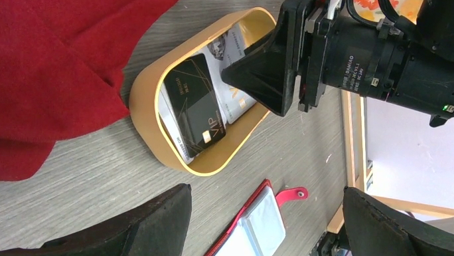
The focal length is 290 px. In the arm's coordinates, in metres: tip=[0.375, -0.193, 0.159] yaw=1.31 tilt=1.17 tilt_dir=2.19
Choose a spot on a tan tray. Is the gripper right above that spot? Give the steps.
Tan tray: at (255, 20)
Spot straight below the gripper: (119, 166)
Error right in the image ~ 0.136 m
Error up in the image ~ 0.146 m
Image right, in the arm's axes = (cos(yaw), sin(yaw)) = (cos(1.31), sin(1.31)) = (0.258, 0.966)
Image up, in the arm's axes = (-sin(yaw), cos(yaw)) = (-0.966, 0.258)
Move = error right * image right + error up * image up = 0.136 * (0.258, 0.966) + 0.146 * (-0.966, 0.258) = (-0.106, 0.169) m
Goal = tip + move = (0.375, -0.193) + (-0.106, 0.169) = (0.269, -0.024) m
Distance to move = sqrt((-0.106)**2 + 0.169**2) = 0.199 m
Lined up (within 0.02 m)? 0.199 >= 0.02, so no
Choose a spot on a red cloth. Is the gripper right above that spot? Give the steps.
Red cloth: at (66, 34)
Spot straight below the gripper: (119, 166)
Error right in the image ~ -0.038 m
Error up in the image ~ 0.090 m
Image right, in the arm's axes = (cos(yaw), sin(yaw)) = (cos(1.31), sin(1.31)) = (0.258, 0.966)
Image up, in the arm's axes = (-sin(yaw), cos(yaw)) = (-0.966, 0.258)
Move = error right * image right + error up * image up = -0.038 * (0.258, 0.966) + 0.090 * (-0.966, 0.258) = (-0.097, -0.013) m
Goal = tip + move = (0.375, -0.193) + (-0.097, -0.013) = (0.278, -0.206) m
Distance to move = sqrt((-0.097)**2 + (-0.013)**2) = 0.098 m
Lined up (within 0.02 m)? 0.098 >= 0.02, so no
